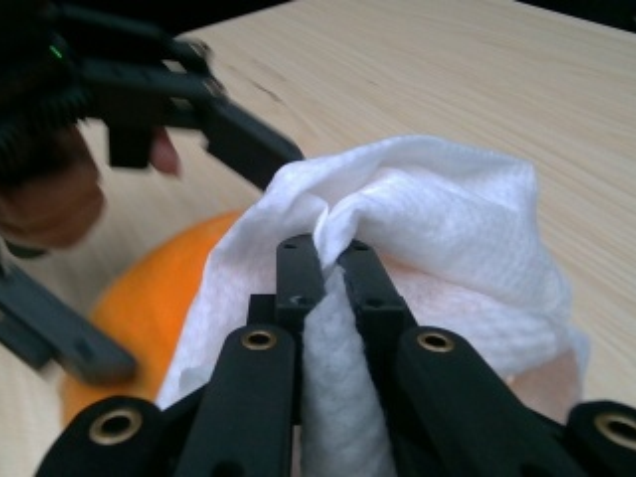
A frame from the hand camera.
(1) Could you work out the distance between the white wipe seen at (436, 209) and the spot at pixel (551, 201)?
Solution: Roughly 20.4 cm
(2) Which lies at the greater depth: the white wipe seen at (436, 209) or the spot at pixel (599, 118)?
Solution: The spot at pixel (599, 118)
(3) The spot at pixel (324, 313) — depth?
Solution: Roughly 7.9 cm
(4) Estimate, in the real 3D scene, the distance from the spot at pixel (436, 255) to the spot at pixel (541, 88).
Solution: Roughly 33.1 cm
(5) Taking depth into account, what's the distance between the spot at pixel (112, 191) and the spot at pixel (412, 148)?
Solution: Roughly 24.4 cm
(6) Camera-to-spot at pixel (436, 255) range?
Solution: Roughly 11.0 cm
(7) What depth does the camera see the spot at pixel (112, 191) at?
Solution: Roughly 28.6 cm
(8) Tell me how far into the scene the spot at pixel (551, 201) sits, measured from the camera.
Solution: Roughly 27.5 cm
